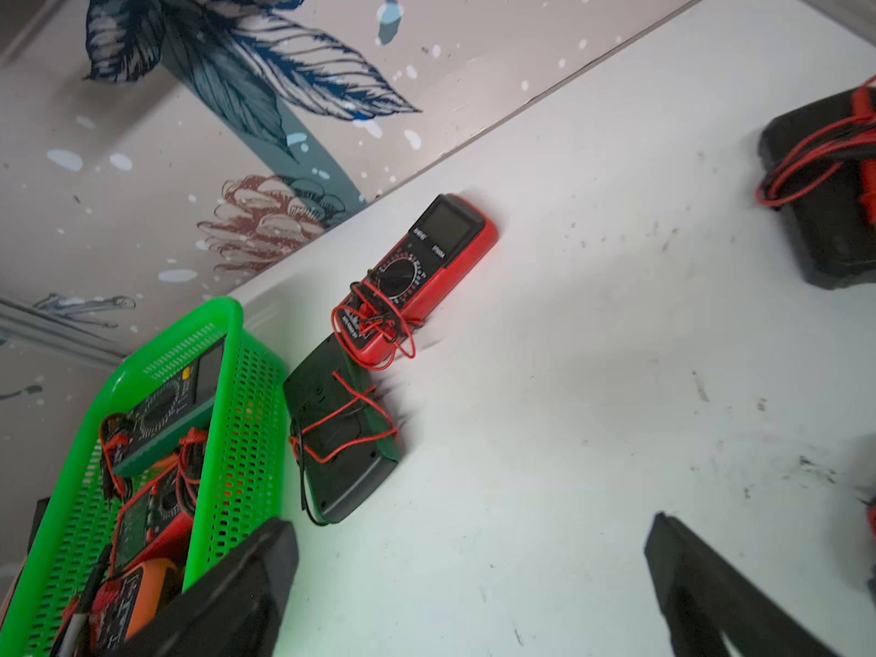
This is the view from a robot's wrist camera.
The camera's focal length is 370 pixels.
- Identify whether the red multimeter at (405, 283) is left or right of the gripper in the image.
= left
- The gripper needs to line up with the bright green basket at (241, 489); what side-to-side move does that take in millimetres? A rough figure will do. Leave out the unit. Positive means left.
= +199
- What is the forward (approach-axis) distance from the jaw tips to the red multimeter at (405, 283) in millimetres? A rough figure will do. Leave out the unit.
= 290
- How far does the arm still need to advance before the fingertips are even with the bright green basket at (241, 489) in millimetres? A rough figure will do. Leave out the unit.
= 162
